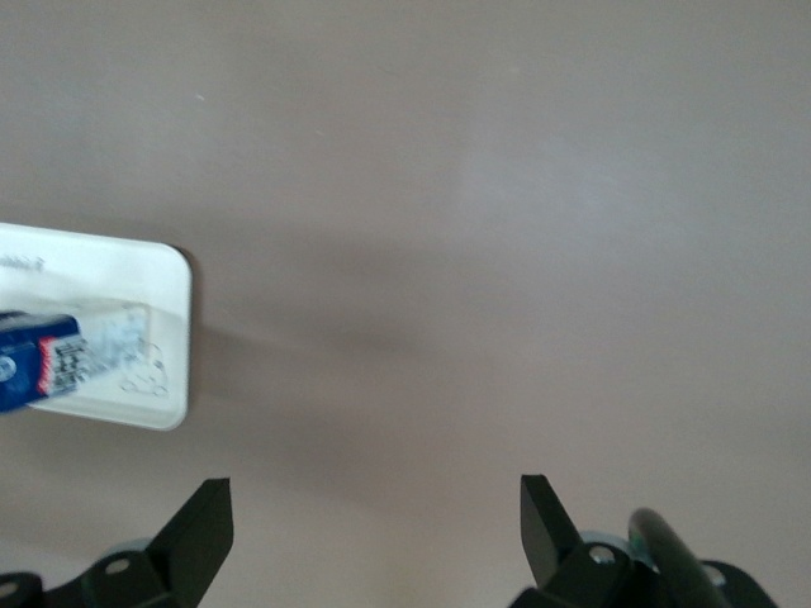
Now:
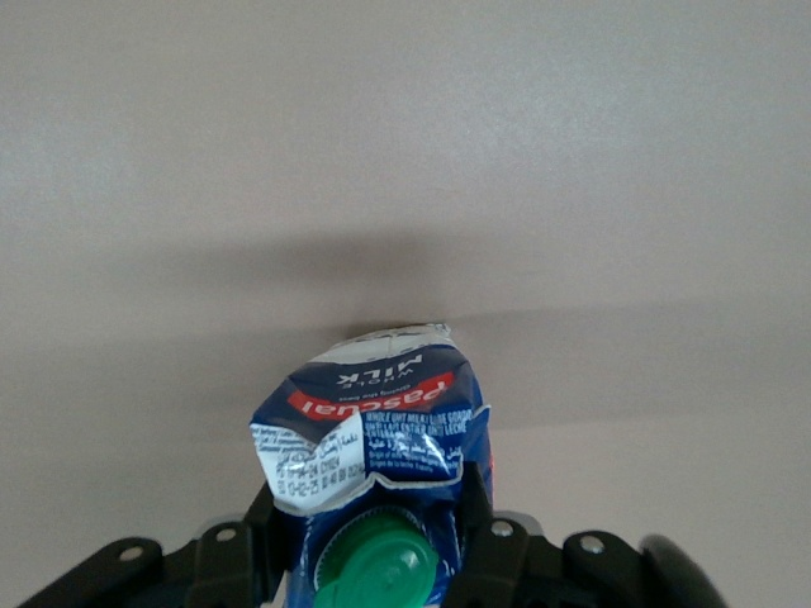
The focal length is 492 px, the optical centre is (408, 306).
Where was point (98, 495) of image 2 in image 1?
[341, 436]
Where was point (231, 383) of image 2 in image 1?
[457, 389]
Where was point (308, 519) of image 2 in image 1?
moved
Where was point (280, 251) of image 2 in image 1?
[519, 321]
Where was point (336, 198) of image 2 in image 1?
[564, 301]
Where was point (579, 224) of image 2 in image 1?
[702, 355]
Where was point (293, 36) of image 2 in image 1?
[571, 206]
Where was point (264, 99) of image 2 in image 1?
[541, 235]
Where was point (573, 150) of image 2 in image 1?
[711, 313]
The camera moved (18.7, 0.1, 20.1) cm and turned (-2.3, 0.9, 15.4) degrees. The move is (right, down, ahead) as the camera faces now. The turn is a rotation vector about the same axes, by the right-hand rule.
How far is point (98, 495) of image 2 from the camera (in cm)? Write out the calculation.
Same point in image 1: (341, 436)
Lens distortion: small
Without the rotation = (341, 436) rotated by (2.3, -0.9, -15.4) degrees = (368, 429)
Disparity in x = 368 - 98 = 270 px
Pixels from centre = 368 - 408 = -40 px
Depth = (focal length * move right - pixels from centre * move ahead) / disparity = (492 * 18.7 - (-40) * 20.1) / 270 = (9200.4 - (-804)) / 270 = 10004.4 / 270 = 37.1 cm
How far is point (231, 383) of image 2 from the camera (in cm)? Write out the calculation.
Same point in image 1: (457, 389)
Lens distortion: small
Without the rotation = (457, 389) rotated by (2.3, -0.9, -15.4) degrees = (467, 354)
Disparity in x = 467 - 231 = 236 px
Pixels from centre = 467 - 408 = 59 px
Depth = (focal length * move right - pixels from centre * move ahead) / disparity = (492 * 18.7 - 59 * 20.1) / 236 = (9200.4 - 1185.9) / 236 = 8014.5 / 236 = 34.0 cm
